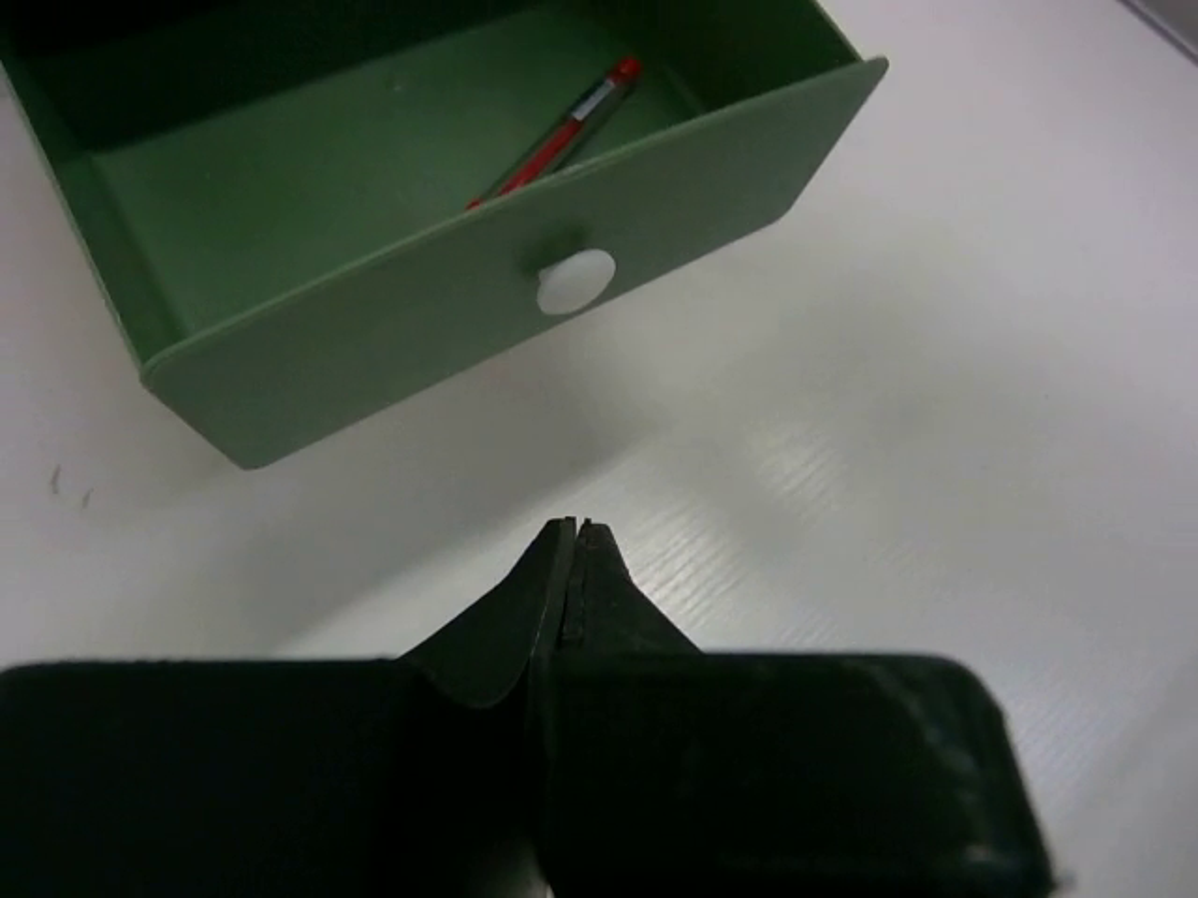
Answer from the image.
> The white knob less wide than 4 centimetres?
yes
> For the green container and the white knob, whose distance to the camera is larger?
I think the green container.
